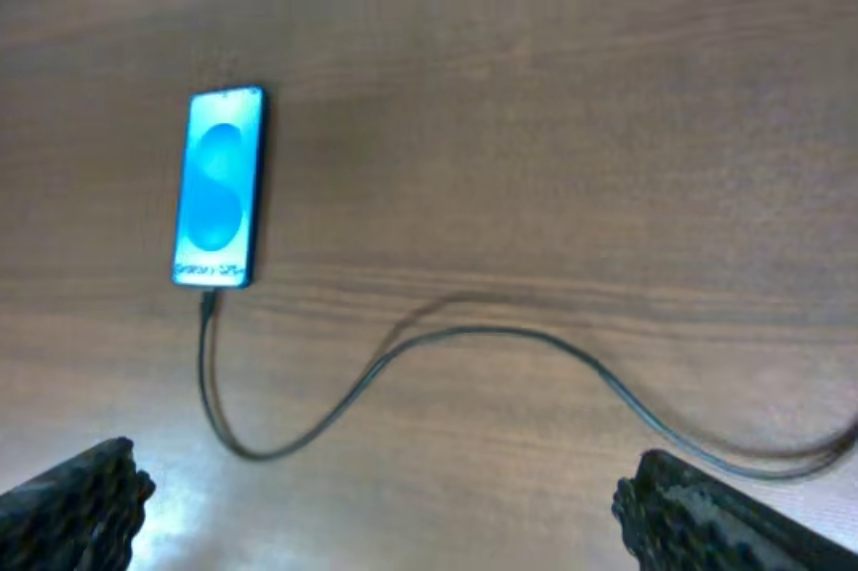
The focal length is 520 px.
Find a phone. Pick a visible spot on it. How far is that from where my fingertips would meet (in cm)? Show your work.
Where the fingertips would meet: at (388, 472), depth ≈ 9.5 cm
Phone: at (213, 250), depth ≈ 40.5 cm
Forward = object depth - fingertip depth = 40.5 - 9.5 = 31.0 cm
Right of the fingertips ≈ -13.7 cm
Down from the fingertips ≈ -5.9 cm
Total distance = √(forward² + right² + down²) = √(31.0² + (-13.7)² + (-5.9)²) = 34.4 cm
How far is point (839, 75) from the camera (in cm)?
27.6
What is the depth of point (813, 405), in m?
0.266
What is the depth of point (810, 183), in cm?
27.6
